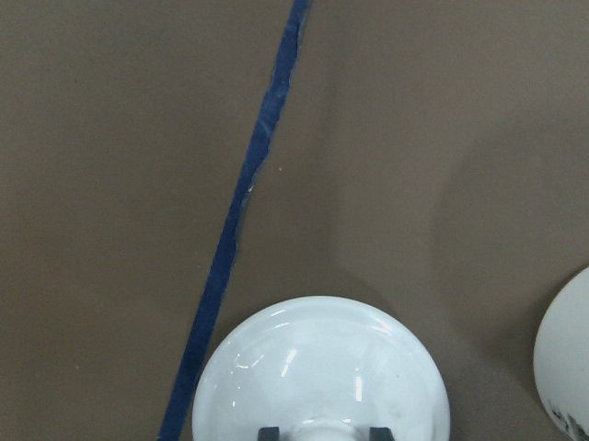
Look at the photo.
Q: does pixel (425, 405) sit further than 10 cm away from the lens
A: Yes
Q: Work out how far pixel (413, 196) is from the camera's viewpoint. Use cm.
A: 19 cm
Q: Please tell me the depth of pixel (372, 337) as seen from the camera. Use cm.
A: 17 cm
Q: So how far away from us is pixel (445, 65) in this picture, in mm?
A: 182 mm
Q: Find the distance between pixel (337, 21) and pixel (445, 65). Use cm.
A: 5 cm
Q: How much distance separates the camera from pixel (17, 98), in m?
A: 0.19 m
